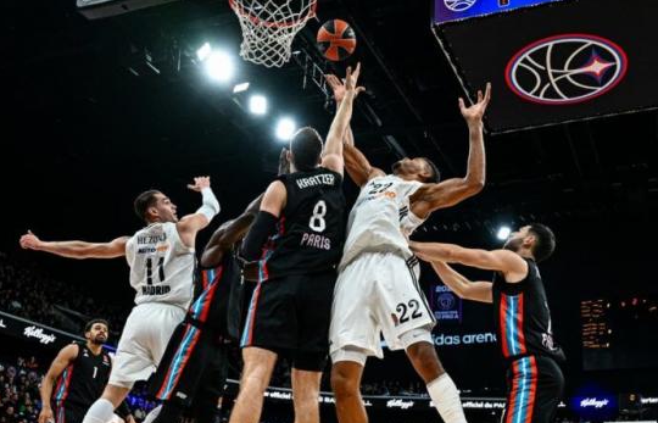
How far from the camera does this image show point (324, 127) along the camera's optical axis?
1771cm

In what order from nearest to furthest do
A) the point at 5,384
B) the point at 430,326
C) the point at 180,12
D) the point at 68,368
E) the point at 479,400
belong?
1. the point at 430,326
2. the point at 68,368
3. the point at 180,12
4. the point at 5,384
5. the point at 479,400

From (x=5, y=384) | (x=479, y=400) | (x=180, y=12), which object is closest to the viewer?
(x=180, y=12)

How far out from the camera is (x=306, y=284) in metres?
4.25

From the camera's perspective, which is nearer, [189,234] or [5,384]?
[189,234]

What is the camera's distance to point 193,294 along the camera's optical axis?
18.1ft

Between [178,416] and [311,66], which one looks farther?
[311,66]

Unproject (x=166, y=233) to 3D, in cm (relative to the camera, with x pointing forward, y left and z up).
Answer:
(548, 109, -15)

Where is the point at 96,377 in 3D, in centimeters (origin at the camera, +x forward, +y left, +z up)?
(812, 229, -164)

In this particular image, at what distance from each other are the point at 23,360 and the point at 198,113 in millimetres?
8010

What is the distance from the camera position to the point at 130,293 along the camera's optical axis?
85.0 ft

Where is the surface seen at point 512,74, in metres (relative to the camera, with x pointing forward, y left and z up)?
(10.50, -2.36, 1.76)

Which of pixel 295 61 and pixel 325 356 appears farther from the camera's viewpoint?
pixel 295 61

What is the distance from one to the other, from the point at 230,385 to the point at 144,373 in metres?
20.0

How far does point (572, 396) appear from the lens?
1045 inches

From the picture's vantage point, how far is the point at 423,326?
4.31 metres

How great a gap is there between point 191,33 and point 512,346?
10703 mm

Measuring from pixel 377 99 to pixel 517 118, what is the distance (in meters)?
5.56

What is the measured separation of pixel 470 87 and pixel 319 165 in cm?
635

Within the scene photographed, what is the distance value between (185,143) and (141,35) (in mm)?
5291

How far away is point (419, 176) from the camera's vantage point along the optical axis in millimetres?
5206

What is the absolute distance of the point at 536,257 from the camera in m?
5.44

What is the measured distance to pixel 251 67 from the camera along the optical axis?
15.6m
